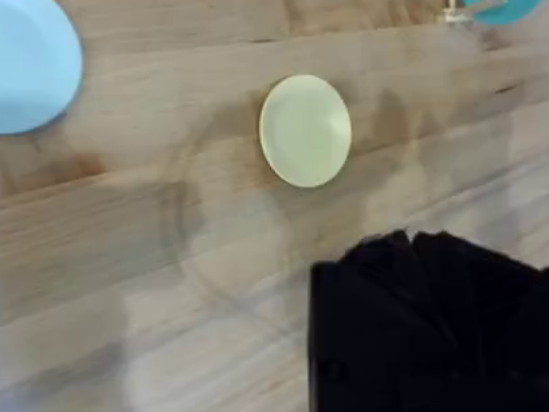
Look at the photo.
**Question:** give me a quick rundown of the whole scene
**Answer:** A wood-grain surface with a pale yellow round dish near the middle and part of a light blue round one at the left edge. A teal item with something beige by it is cut off at the top right. A black shape, likely the gripper, covers the lower right.

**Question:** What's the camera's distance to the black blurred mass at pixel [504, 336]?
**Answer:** 13.4cm

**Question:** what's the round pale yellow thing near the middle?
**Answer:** a small plate or shallow dish

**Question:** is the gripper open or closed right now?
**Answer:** Can't tell for sure, since the black shape at the lower right doesn't show a clear gap between fingers.

